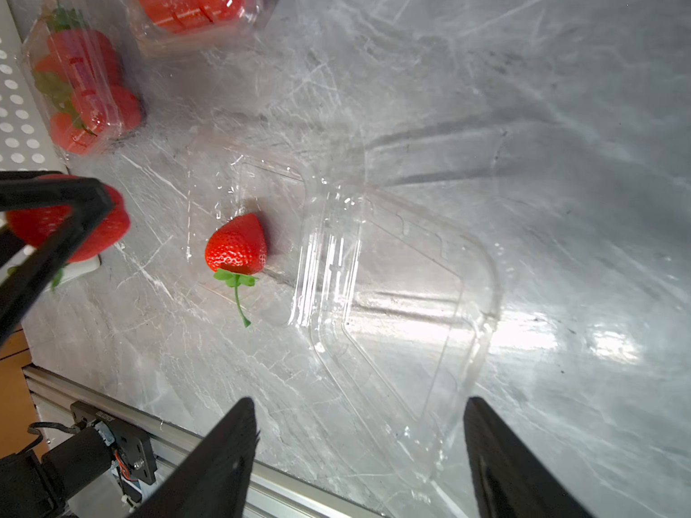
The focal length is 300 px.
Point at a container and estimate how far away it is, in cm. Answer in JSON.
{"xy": [377, 277], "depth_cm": 18.9}
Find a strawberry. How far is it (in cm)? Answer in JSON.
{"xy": [32, 224], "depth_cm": 13.7}
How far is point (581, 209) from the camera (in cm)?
13.6
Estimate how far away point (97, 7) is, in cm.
25.9
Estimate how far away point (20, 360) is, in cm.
56.8
